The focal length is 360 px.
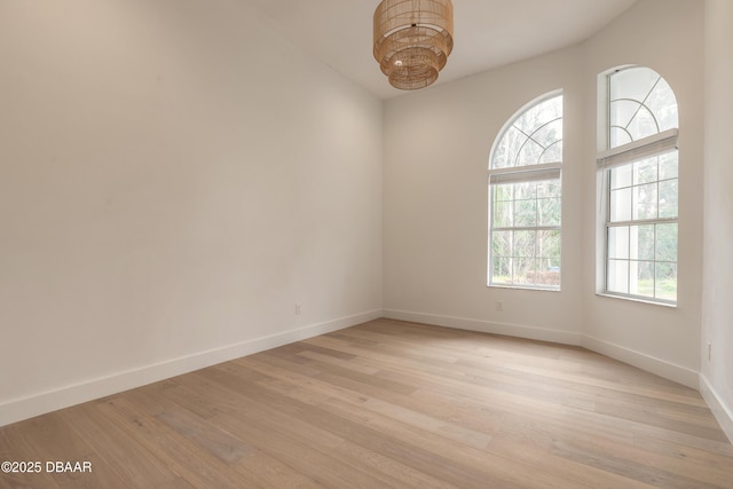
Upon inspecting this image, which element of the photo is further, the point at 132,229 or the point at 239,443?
the point at 132,229

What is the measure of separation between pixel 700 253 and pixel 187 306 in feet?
13.8

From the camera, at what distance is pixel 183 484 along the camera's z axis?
1.67 metres

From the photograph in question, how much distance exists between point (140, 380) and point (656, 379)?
421 cm

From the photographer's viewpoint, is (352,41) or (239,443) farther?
(352,41)

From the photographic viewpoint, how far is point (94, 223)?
259 cm

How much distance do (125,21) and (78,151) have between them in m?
1.09

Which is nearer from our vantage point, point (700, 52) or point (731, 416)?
point (731, 416)

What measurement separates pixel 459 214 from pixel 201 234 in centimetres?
320

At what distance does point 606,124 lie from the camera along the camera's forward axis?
3801 mm

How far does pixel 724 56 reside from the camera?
2.29m

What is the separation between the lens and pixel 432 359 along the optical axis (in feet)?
11.6

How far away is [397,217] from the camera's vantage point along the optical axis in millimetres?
5441

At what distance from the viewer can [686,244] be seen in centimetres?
290

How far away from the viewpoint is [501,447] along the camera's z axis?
1985 millimetres

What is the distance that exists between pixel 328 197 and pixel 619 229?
10.7 feet

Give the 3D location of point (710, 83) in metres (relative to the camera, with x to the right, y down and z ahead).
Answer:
(2.47, -1.16, 2.58)

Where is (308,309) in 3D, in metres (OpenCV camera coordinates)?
(-0.70, 0.79, 4.33)

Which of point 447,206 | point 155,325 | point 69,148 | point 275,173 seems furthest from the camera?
point 447,206

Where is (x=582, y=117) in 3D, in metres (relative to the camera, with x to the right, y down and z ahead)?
(2.39, -1.41, 3.97)

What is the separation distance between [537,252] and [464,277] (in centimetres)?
95

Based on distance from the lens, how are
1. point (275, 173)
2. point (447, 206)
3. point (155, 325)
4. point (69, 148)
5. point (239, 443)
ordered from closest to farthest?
point (239, 443) < point (69, 148) < point (155, 325) < point (275, 173) < point (447, 206)

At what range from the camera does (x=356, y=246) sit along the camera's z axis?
5109 millimetres
